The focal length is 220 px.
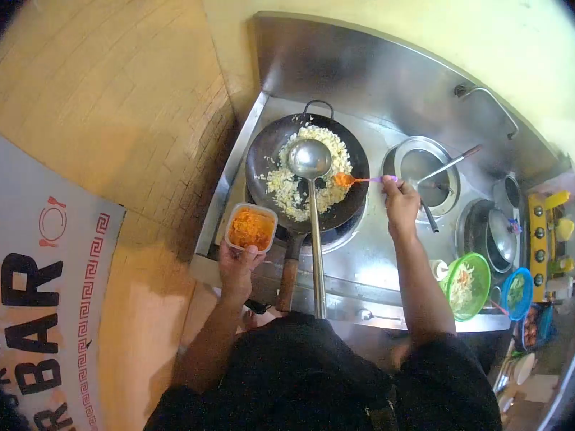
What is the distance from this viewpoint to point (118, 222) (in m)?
0.531

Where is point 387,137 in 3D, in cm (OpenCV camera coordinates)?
(38.6, -30.4, 75.9)

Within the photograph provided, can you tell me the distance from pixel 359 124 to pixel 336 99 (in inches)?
5.53

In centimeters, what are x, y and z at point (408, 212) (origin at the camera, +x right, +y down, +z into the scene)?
(21.9, -0.5, 35.8)

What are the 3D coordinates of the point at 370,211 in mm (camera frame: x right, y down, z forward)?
(271, -12, 686)

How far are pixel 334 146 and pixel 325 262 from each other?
0.367 metres

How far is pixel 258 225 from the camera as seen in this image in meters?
0.484

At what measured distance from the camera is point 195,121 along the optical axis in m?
0.785

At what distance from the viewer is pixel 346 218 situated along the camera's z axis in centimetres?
60.5

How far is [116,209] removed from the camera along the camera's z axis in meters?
0.515

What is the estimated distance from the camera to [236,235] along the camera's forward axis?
46.4 cm

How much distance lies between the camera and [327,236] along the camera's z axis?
23.82 inches

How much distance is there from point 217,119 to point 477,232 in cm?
121.4

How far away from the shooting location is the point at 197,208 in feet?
3.401

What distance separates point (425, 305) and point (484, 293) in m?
0.493

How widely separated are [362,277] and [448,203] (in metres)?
0.415

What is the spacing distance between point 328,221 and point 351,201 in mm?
90

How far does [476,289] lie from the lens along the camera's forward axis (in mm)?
542
